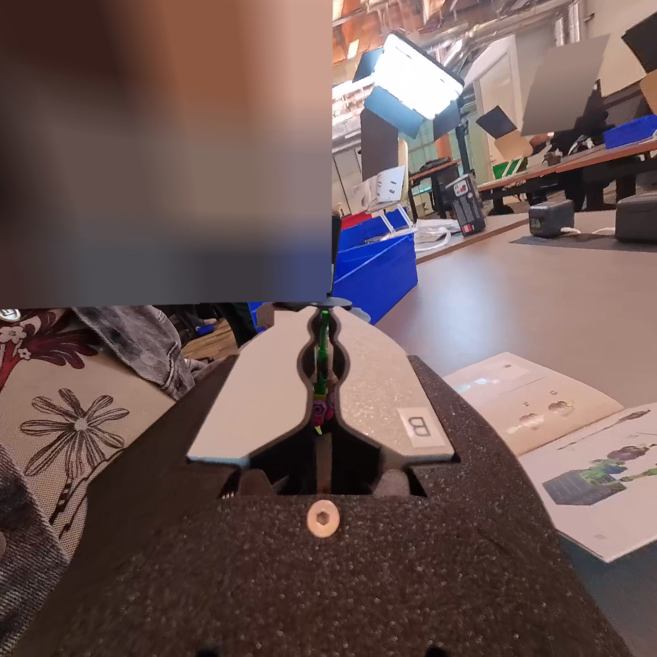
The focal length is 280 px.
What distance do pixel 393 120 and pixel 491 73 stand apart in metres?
5.87

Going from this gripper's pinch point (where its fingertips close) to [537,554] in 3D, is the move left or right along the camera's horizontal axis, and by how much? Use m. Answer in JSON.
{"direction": "right", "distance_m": 0.039}

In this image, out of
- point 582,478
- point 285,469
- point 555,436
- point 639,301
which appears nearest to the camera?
point 285,469

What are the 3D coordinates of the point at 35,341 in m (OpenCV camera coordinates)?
(-0.204, 0.009, 0.192)

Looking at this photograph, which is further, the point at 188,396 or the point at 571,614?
the point at 188,396

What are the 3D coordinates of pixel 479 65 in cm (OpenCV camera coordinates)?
(266.0, -463.4, 486.4)

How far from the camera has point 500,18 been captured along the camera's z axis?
143.18 inches

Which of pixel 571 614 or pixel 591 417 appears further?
pixel 591 417

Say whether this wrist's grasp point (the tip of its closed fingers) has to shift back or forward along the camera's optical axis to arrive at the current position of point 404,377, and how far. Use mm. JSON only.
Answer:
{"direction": "back", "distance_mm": 58}

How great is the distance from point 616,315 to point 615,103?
3374mm

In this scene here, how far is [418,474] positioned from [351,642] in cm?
3.1

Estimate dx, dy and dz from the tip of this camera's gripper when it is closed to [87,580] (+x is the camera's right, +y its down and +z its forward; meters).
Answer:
(-0.038, 0.050, -0.099)

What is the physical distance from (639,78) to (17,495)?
235.16 inches

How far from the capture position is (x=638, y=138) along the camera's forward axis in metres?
1.50

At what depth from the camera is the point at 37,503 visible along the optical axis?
0.14 metres

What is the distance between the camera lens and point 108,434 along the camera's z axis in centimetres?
18.8

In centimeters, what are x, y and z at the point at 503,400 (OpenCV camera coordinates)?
(13.7, 5.6, 21.6)

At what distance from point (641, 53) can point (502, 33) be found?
3.95 metres

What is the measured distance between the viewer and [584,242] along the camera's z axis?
46.5cm

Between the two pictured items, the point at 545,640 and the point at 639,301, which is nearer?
the point at 545,640

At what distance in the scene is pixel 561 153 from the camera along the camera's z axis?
2268 mm

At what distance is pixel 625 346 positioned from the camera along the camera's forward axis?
23.1cm

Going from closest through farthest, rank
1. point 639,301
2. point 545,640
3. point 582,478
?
point 545,640
point 582,478
point 639,301

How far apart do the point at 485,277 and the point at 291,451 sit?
510 millimetres

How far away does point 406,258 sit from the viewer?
529 millimetres

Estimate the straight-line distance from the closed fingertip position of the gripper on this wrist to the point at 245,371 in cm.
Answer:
6.6

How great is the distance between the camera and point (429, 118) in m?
1.02
